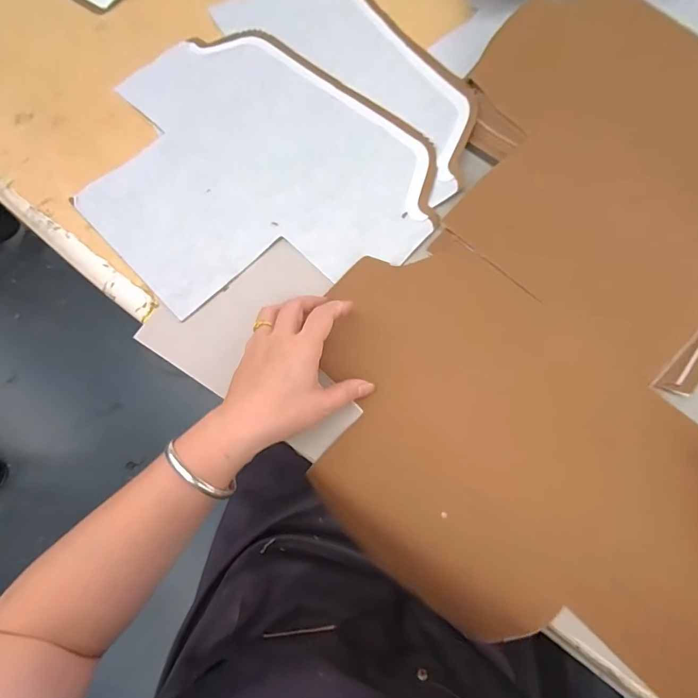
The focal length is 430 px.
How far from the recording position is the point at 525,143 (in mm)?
410

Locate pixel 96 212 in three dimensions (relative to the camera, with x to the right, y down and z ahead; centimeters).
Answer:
(-26.5, -14.4, 44.8)

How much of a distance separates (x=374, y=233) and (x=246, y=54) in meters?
0.295

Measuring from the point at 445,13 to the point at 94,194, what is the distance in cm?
46.0

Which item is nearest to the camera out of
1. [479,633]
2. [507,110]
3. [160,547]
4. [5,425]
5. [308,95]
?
[160,547]

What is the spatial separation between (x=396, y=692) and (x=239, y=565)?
0.205 meters

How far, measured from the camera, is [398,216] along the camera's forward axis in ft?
1.405

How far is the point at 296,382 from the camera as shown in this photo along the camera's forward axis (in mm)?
320

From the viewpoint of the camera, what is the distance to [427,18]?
0.513 meters

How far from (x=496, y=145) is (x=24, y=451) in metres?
1.325

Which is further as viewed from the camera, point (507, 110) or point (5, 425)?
point (5, 425)

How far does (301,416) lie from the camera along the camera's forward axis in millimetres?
320

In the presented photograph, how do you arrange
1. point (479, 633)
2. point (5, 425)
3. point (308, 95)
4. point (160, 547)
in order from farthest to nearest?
point (5, 425) > point (308, 95) > point (479, 633) > point (160, 547)

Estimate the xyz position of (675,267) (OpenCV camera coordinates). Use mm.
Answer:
(280, -70, 364)

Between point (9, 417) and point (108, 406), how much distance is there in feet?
0.863

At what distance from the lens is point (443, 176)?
43.5 cm

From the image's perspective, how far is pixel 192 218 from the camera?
0.443 metres

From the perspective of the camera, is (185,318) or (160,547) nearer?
(160,547)

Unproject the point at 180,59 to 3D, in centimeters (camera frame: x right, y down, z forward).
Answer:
(-20.5, -35.3, 51.8)

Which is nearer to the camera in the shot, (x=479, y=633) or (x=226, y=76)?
(x=479, y=633)

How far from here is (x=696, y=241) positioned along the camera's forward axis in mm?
366

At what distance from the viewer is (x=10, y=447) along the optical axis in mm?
1127

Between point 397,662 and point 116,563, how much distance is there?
9.57 inches
